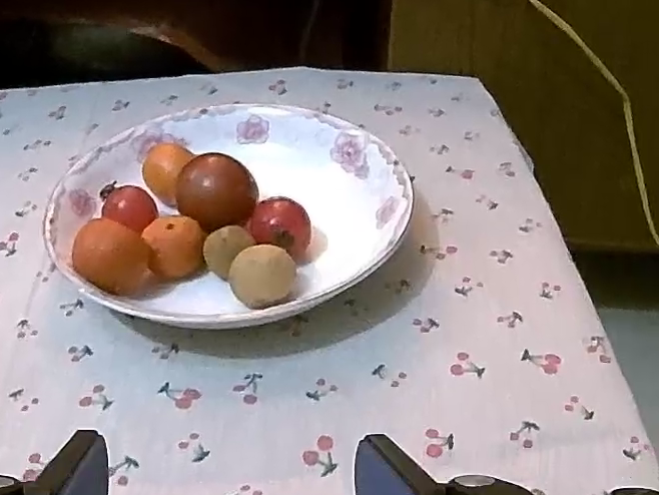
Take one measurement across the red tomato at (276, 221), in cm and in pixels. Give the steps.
True size ≈ 2.9 cm
Endpoints: (254, 212), (311, 236)
Size in the image = sqrt((311 - 254)^2 + (236 - 212)^2) = 62 px
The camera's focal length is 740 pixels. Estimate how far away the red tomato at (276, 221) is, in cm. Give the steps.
Depth = focal length * true size / size in the image = 740 * 2.9 / 62 = 34.6 cm
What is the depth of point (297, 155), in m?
0.411
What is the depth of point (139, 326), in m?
0.340
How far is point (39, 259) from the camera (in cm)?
38.4
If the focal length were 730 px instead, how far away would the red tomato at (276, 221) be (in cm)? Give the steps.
Depth = focal length * true size / size in the image = 730 * 2.9 / 62 = 34.1 cm
